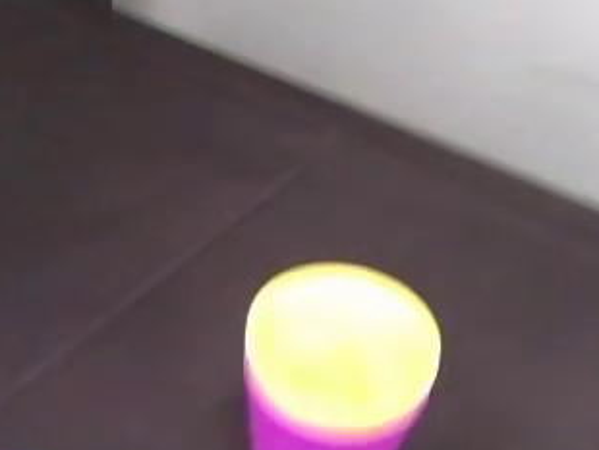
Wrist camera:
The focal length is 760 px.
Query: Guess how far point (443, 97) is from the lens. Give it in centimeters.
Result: 83.4 cm
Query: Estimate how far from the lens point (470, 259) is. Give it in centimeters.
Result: 44.1 cm
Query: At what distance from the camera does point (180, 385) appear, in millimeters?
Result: 345 mm
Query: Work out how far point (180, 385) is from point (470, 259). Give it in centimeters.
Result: 18.6 cm
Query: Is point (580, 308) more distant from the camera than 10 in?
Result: yep
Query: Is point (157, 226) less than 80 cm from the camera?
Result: yep
